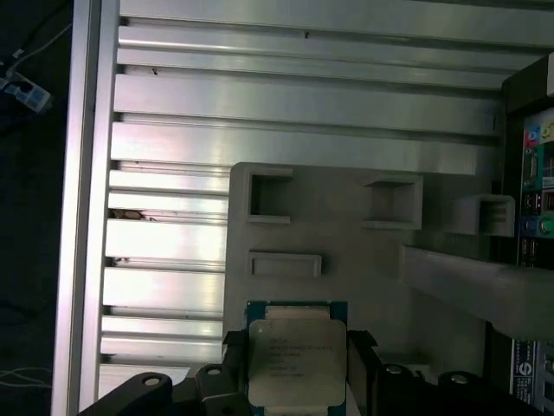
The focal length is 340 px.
the cpu at (296, 357) vs the grey tray at (346, 251), which is further away
1) the grey tray 2) the cpu
1)

How far off is the surface at (287, 22) from whoever took this picture?
1) 11 inches 2) 4 inches 3) 7 inches
1)

Please report the distance between the lens and the surface at (42, 172).
1) 84 inches 2) 42 inches
2)

In three-dimensional space, how far apart are the cpu at (296, 357) and the grey tray at (346, 251)?
1) 6 inches 2) 3 inches 3) 2 inches 4) 4 inches
1)

